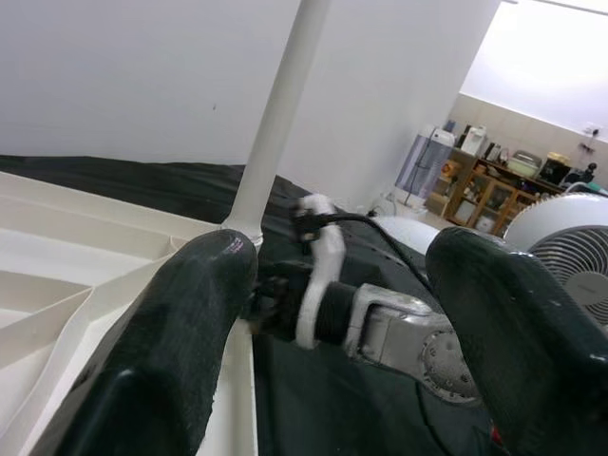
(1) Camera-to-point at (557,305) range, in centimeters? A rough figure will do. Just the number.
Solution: 6
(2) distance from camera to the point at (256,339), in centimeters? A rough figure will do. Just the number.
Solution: 36
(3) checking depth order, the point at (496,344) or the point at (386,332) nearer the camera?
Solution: point at (496,344)
